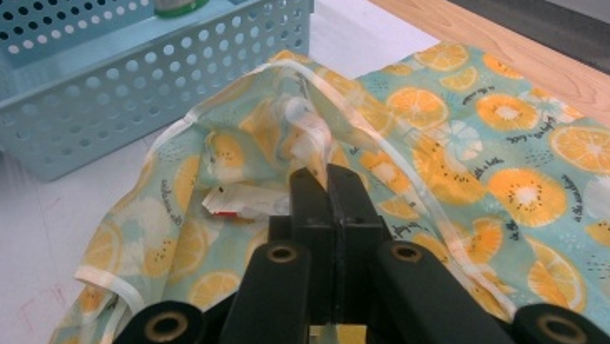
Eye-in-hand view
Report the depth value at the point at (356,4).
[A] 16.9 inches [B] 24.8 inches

A

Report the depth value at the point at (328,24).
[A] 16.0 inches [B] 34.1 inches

A

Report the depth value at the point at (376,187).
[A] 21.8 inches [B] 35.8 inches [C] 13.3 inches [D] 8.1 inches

D

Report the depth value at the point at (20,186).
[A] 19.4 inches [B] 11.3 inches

B

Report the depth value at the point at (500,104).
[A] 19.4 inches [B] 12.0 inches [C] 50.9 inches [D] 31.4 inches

B

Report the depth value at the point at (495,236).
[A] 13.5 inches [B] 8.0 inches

B

